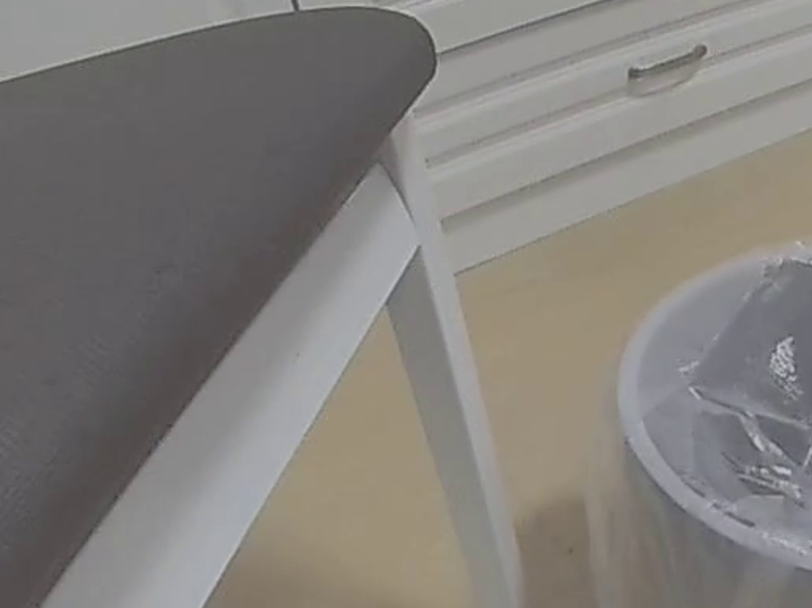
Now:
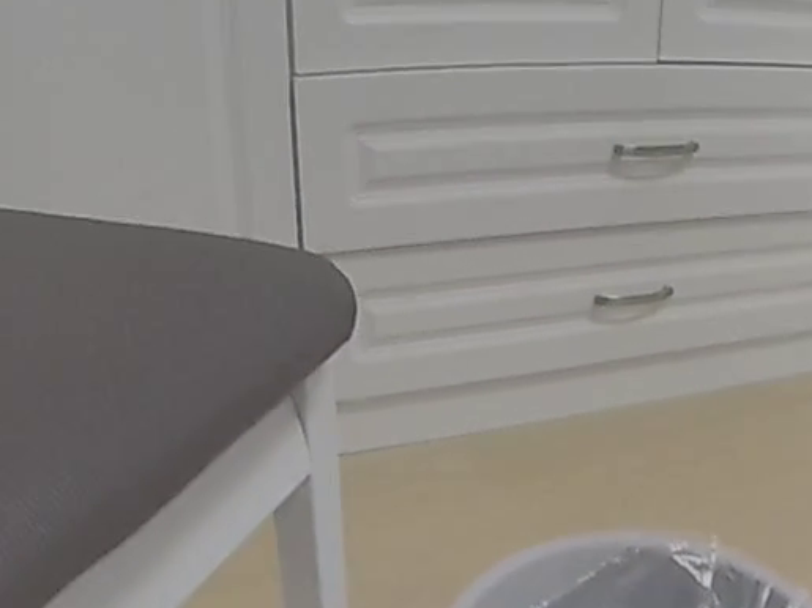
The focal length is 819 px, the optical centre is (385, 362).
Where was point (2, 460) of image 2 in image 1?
[104, 233]
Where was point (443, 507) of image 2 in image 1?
[531, 316]
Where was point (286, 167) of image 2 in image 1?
[286, 6]
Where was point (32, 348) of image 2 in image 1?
[97, 148]
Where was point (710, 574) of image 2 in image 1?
out of view
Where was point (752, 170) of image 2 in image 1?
out of view
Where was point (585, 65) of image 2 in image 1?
out of view
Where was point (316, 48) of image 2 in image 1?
out of view
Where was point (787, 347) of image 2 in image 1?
out of view
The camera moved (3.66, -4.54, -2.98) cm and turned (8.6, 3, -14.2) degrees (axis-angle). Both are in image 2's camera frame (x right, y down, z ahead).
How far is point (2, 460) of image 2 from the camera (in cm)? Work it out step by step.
In image 1: (104, 233)
Lens distortion: too large to triangulate
Depth by eye ≈ 21.1 cm
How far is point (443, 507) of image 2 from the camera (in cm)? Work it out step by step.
In image 1: (531, 316)
Lens distortion: small
Corrected for the turn = (531, 316) rotated by (-8.6, -3, 14.2) degrees = (480, 470)
Disparity in x = 480 − 443 = 37 px
Pixels from centre = 480 − 385 = 95 px
Depth = (focal length × move right − pixels from centre × move ahead) / disparity = (819 × 3.66 − 95 × (-2.98)) / 37 = (2997.54 − (-283.1)) / 37 = 3280.64 / 37 = 88.7 cm
